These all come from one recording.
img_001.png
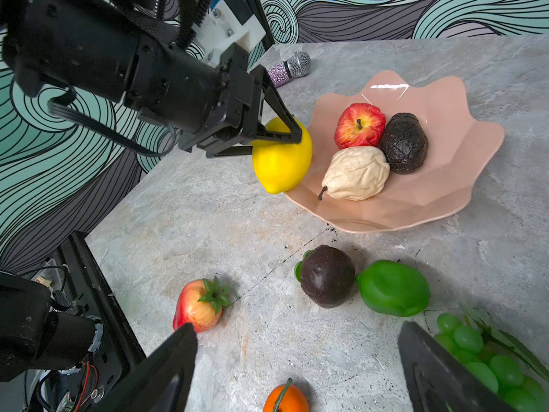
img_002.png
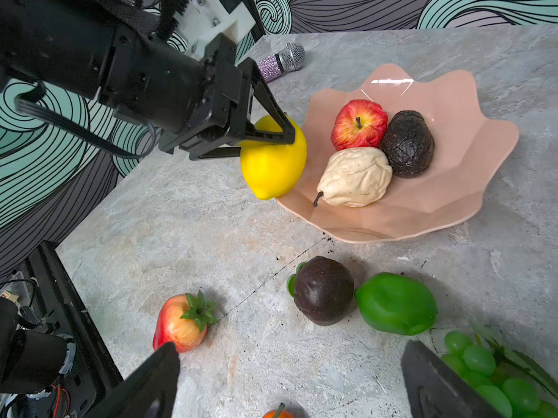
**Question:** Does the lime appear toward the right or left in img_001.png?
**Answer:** right

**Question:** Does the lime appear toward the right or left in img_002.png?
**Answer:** right

